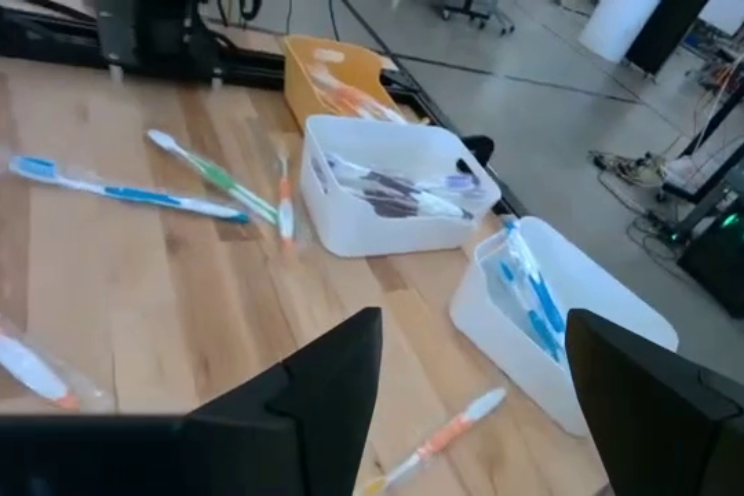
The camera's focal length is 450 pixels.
A lid slides in horizontally and hides the orange-and-white toothbrush at (489, 401) only after hiding the blue toothbrush at (33, 167). From which side of the image does it enter: left or right? Answer in JSON.
Answer:
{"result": "left"}
Someone meant to say 'the right one' of the blue toothbrush at (33, 167) and the orange-and-white toothbrush at (489, 401), as the camera sees them, but said 'the left one' by mistake. Which did they intend, the orange-and-white toothbrush at (489, 401) or the blue toothbrush at (33, 167)? Answer in JSON.
Answer:
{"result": "the orange-and-white toothbrush"}
If the photo is revealed on screen with a downward wipe, which of the blue toothbrush at (33, 167) or the orange-and-white toothbrush at (489, 401) shows up first? Answer in JSON.
Answer:
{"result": "the blue toothbrush"}
